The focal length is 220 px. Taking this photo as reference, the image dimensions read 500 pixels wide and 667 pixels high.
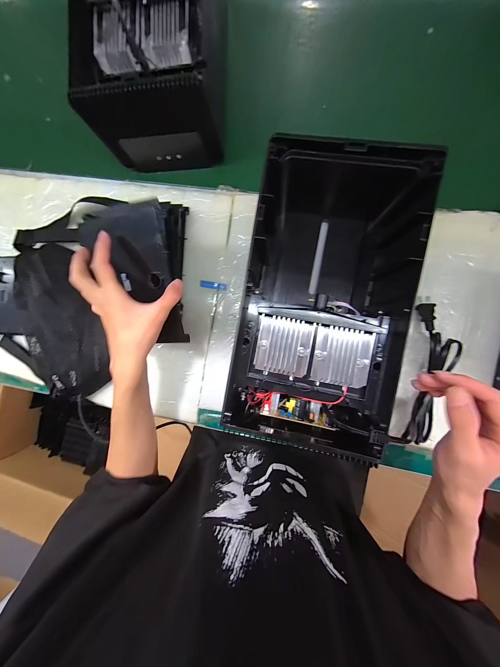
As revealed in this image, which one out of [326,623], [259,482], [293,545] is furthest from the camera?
[259,482]

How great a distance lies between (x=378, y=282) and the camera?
351mm

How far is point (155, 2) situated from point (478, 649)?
2.741 ft

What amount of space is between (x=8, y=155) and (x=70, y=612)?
839 mm

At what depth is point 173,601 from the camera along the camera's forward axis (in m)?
0.166

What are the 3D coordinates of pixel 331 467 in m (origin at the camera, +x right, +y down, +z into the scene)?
(0.144, 0.237, 0.394)

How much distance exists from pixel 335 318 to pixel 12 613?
1.203 feet

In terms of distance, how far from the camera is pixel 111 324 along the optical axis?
0.264 meters

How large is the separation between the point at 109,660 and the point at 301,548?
0.514 feet

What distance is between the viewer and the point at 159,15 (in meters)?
0.310

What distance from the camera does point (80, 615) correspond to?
168mm

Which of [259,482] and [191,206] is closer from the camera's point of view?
[259,482]

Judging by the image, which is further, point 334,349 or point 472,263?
point 472,263

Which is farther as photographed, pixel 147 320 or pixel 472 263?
pixel 472 263

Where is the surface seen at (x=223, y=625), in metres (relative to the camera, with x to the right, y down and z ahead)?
(-0.019, 0.214, 0.163)

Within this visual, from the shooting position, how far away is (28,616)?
0.162 meters

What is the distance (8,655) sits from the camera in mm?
145

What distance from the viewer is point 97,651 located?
0.490 feet

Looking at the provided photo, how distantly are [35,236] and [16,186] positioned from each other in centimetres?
13.4

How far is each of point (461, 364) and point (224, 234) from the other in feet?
1.491

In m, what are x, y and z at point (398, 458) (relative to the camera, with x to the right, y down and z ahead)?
(0.256, 0.215, 0.386)

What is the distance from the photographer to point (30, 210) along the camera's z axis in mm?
444

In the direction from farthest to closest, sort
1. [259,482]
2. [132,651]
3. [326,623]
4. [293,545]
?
1. [259,482]
2. [293,545]
3. [326,623]
4. [132,651]
